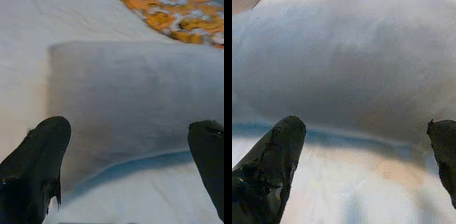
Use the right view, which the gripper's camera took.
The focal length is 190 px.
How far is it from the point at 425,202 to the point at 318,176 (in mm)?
131

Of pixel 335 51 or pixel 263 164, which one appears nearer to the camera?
pixel 263 164

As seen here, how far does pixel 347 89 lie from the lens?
0.169 m

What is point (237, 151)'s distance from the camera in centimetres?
29.2

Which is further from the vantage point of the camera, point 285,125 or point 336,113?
point 336,113

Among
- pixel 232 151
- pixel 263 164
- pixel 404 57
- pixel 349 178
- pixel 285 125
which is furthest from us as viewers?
pixel 232 151

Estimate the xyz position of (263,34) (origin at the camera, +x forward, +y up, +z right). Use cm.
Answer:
(20.5, 8.3, -8.6)

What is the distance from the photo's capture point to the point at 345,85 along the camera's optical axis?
0.169m

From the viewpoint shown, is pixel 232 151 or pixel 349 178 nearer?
pixel 349 178

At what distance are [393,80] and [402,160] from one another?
0.118 metres

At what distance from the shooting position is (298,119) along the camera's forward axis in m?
0.098

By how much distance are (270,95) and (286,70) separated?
0.033 metres

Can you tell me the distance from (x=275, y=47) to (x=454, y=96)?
174mm

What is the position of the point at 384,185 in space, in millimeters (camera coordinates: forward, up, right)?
(223, -86, 48)

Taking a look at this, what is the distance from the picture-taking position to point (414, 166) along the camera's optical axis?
0.748 ft

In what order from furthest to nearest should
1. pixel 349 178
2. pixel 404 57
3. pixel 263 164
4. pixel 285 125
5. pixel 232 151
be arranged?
pixel 232 151
pixel 349 178
pixel 404 57
pixel 285 125
pixel 263 164

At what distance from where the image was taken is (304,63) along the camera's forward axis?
181 millimetres

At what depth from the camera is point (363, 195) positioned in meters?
0.223

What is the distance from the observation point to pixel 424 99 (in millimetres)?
156

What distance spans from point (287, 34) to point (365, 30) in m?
0.080

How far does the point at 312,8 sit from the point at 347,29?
0.059 meters

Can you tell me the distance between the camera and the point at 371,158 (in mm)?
243

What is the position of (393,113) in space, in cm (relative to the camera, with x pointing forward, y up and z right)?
(16.3, -0.1, 4.3)
